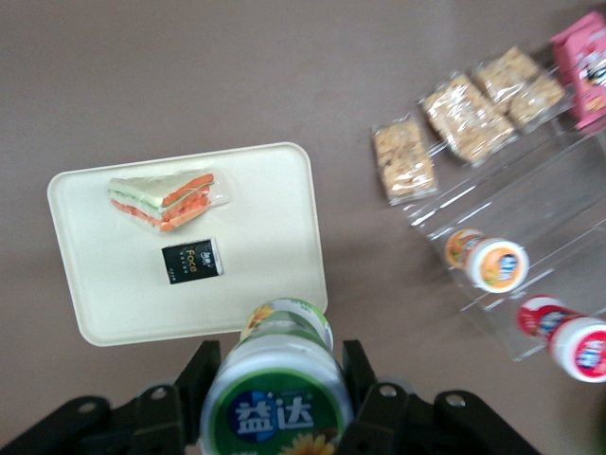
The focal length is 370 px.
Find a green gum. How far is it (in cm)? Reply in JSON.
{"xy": [276, 389], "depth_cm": 12.3}
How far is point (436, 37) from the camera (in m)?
0.495
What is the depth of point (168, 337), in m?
0.564
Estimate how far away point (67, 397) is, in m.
0.583
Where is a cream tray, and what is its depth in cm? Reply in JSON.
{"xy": [104, 304], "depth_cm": 55.8}
